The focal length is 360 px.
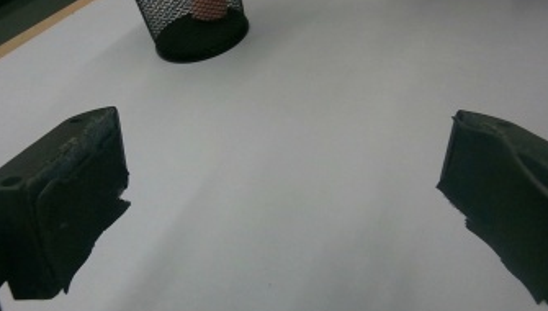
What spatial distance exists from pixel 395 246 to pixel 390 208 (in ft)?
0.061

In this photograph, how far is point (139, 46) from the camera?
31.6 cm

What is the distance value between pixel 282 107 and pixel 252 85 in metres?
0.034

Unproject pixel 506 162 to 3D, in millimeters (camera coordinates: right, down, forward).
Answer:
(48, 1, 75)

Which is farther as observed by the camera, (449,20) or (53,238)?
(449,20)

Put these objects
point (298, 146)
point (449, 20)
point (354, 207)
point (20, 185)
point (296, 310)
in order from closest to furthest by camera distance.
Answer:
point (20, 185)
point (296, 310)
point (354, 207)
point (298, 146)
point (449, 20)

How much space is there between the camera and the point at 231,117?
0.224 meters

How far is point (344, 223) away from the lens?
0.525 ft

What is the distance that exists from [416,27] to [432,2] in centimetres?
4.0

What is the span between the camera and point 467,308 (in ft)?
0.423

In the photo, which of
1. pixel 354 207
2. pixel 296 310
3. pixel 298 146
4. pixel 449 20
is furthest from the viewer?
pixel 449 20

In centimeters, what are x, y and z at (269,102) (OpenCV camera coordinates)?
(-0.3, -3.4, 22.7)

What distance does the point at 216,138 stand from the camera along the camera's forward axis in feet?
0.697

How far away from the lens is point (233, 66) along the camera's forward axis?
264 mm

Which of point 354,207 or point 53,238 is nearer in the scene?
point 53,238

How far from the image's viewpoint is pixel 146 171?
204 millimetres

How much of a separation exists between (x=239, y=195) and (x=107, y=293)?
0.242 ft

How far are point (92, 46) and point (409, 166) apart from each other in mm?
311

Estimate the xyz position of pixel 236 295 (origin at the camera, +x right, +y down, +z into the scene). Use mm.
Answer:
(-15, 57, 146)

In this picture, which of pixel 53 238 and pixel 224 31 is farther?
pixel 224 31

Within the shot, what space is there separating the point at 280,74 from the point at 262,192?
0.102m

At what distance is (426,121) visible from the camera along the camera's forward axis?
0.194 meters

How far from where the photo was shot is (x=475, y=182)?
8.5cm
